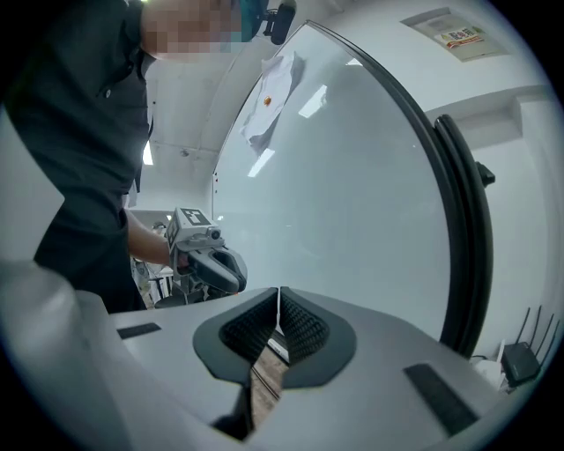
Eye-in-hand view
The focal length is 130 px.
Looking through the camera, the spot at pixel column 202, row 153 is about nine feet away.
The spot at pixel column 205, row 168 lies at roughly eleven feet from the camera.
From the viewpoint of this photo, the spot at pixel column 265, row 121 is one foot away.
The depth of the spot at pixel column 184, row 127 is six feet.
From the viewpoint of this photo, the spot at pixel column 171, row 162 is nine feet away.
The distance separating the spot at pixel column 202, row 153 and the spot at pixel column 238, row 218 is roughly eleven feet.
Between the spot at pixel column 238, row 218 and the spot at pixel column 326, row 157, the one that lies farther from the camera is the spot at pixel column 238, row 218.
